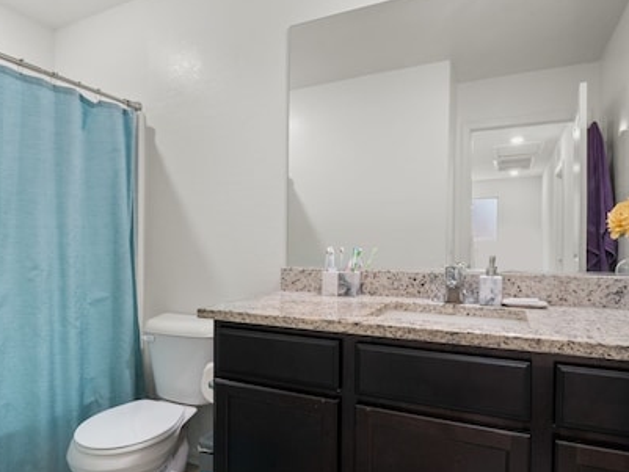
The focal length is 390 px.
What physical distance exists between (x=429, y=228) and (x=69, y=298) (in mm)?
1567

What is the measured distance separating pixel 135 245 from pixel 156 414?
34.7 inches

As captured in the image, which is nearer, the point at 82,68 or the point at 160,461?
the point at 160,461

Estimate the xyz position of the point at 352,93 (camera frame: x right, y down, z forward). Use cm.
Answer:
(16, -61, 170)

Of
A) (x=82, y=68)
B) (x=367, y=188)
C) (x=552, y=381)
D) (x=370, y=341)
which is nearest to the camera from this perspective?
(x=552, y=381)

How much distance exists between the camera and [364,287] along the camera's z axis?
162cm

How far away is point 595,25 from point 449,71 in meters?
0.47

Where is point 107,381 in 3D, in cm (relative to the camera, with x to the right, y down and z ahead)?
(-98, 69, 184)

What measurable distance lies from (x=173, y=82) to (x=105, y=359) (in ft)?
4.65

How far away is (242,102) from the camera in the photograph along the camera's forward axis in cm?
185

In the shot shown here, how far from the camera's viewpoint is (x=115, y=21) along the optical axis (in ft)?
7.21

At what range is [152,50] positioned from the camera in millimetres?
2087

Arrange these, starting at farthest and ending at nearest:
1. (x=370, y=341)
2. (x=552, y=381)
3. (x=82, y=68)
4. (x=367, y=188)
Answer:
(x=82, y=68) > (x=367, y=188) > (x=370, y=341) > (x=552, y=381)

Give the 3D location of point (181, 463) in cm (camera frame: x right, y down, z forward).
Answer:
(-57, 98, 167)

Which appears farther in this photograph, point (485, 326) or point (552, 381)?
point (485, 326)

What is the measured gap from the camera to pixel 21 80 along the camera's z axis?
1577 millimetres

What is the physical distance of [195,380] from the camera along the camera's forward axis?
1749 mm

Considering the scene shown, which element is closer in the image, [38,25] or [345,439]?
[345,439]

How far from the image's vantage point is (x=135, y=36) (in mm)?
2139

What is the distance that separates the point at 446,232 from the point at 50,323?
168 centimetres

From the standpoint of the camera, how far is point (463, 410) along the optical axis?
3.17ft

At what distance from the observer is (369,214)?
167 cm

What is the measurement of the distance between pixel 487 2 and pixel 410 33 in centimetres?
28
